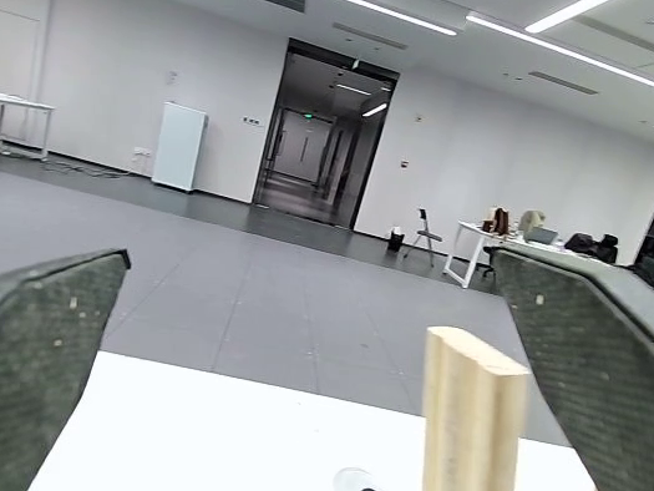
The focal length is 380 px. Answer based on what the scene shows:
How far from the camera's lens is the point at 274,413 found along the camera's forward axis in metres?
0.43

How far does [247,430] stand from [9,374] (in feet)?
1.24

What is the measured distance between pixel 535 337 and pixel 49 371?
0.10 meters

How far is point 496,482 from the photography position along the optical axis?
14.5cm

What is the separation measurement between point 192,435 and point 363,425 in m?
0.19

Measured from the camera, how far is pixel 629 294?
0.200 feet

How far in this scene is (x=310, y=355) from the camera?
1.95m

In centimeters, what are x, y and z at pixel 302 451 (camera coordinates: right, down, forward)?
(-2.6, 21.3, 38.9)

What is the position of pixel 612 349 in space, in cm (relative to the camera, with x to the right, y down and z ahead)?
(4.5, 1.7, 5.9)

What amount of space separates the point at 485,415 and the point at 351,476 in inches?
11.44

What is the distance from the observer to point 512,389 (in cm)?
13.9

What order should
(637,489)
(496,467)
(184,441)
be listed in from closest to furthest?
1. (637,489)
2. (496,467)
3. (184,441)

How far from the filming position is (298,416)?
43.4cm

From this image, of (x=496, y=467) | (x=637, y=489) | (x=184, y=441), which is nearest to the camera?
(x=637, y=489)

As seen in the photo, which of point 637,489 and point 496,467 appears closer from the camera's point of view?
point 637,489

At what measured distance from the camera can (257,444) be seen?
382 millimetres

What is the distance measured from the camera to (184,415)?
0.39 metres

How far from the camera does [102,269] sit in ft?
0.29

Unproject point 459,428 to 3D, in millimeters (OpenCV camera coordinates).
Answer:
(54, 74, 152)
